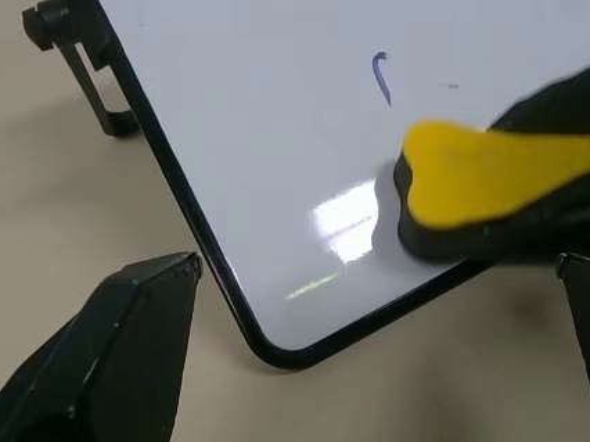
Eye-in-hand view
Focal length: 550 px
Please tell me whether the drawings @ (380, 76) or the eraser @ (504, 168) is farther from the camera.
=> That's the drawings.
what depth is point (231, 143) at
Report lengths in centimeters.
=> Point (231, 143) sits about 15.5 cm away.
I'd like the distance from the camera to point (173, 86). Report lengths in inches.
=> 6.2 in from the camera.
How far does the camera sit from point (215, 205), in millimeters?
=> Roughly 149 mm.
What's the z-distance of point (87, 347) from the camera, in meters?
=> 0.067 m or so.
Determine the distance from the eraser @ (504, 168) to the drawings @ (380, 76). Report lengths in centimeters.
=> About 4.9 cm apart.
